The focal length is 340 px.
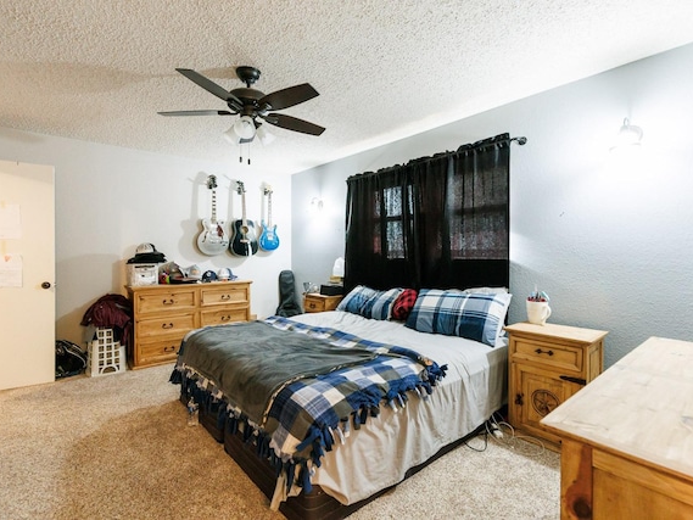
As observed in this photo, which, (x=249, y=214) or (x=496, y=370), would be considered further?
(x=249, y=214)

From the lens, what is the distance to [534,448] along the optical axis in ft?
6.97

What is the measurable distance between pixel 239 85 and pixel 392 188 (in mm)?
1804

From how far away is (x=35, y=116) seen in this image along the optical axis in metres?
3.04

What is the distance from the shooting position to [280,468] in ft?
4.80

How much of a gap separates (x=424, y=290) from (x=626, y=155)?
1.71 m

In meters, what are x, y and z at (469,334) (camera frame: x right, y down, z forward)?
(0.89, 0.54, 2.50)

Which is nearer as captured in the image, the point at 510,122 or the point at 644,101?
the point at 644,101

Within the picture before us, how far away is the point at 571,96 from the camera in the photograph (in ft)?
8.16

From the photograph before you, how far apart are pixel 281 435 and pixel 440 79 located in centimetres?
245

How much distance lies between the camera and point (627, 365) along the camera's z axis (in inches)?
51.1

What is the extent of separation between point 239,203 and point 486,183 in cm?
327

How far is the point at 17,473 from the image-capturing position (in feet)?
6.16

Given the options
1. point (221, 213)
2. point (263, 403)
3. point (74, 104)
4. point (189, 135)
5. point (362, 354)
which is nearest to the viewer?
point (263, 403)

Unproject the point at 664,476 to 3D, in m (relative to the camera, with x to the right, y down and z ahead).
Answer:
(0.65, 0.44, 0.70)

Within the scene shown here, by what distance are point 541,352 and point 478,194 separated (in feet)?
4.57

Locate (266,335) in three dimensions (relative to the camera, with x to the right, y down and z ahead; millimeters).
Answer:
(-573, 538, 2446)

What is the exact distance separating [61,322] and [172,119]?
245 centimetres

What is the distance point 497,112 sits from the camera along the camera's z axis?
290 cm

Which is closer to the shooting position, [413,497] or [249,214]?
[413,497]

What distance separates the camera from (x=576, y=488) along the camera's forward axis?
0.81 metres

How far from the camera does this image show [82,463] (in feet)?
6.47

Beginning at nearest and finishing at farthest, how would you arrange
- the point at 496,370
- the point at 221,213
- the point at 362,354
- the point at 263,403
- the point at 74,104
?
the point at 263,403, the point at 362,354, the point at 496,370, the point at 74,104, the point at 221,213
